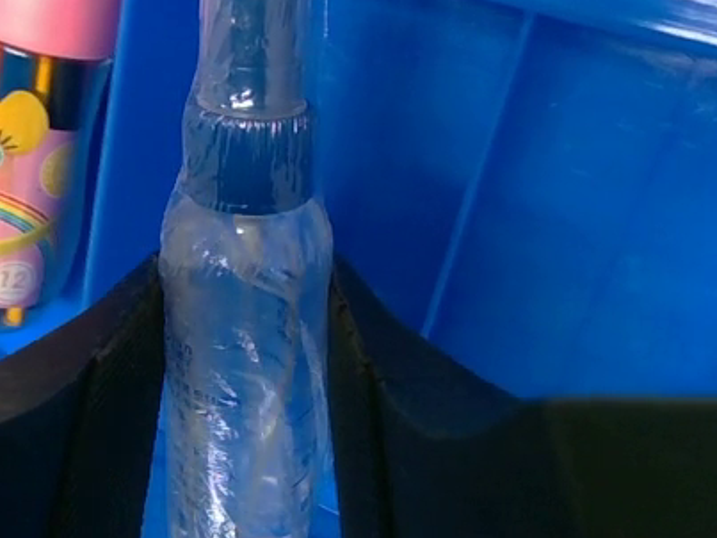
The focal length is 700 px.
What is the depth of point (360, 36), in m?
0.193
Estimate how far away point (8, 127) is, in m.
0.199
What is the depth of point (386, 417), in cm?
7.0
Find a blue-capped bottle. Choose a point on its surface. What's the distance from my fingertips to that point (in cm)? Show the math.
Where the fingertips would meet: at (248, 272), depth ≈ 14.9 cm
Blue-capped bottle: at (248, 237), depth ≈ 12.1 cm
Ahead = object depth - fingertip depth = 12.1 - 14.9 = -2.8 cm
Right of the fingertips ≈ 0.1 cm
Down from the fingertips ≈ -0.9 cm
Distance = √(ahead² + right² + down²) = √((-2.8)² + 0.1² + (-0.9)²) = 2.9 cm
